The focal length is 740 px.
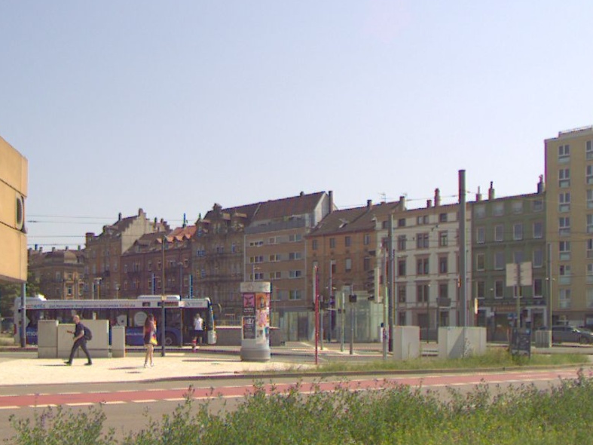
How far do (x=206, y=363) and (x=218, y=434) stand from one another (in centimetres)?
1770

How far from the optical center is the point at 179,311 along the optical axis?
42.8 m

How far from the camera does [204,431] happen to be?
5.48m

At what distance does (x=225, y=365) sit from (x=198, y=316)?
2110 cm

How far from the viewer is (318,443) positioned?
646 centimetres

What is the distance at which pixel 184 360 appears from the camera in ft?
79.0

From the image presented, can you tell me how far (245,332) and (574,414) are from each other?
64.1 ft

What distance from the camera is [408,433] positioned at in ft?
23.7

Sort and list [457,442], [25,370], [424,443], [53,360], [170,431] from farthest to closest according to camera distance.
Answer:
1. [53,360]
2. [25,370]
3. [424,443]
4. [457,442]
5. [170,431]

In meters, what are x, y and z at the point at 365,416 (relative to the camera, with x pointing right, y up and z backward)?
(0.70, -1.93, -7.78)

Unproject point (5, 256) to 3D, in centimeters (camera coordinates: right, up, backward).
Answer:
(-1058, -110, -2578)

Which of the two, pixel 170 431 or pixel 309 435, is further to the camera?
pixel 309 435

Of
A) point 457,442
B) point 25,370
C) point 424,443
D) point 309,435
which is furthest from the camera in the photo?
point 25,370

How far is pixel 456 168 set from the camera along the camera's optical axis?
30794 millimetres

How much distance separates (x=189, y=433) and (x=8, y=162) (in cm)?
2302

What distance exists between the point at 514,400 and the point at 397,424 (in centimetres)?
253

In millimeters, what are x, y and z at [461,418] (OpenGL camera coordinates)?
(1614, -1893, -7694)

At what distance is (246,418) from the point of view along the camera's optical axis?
588 cm

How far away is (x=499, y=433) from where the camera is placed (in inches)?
285

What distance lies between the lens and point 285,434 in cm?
568

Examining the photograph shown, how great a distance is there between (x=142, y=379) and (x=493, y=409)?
10.6 meters

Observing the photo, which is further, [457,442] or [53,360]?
[53,360]

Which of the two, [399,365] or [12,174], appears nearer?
[399,365]
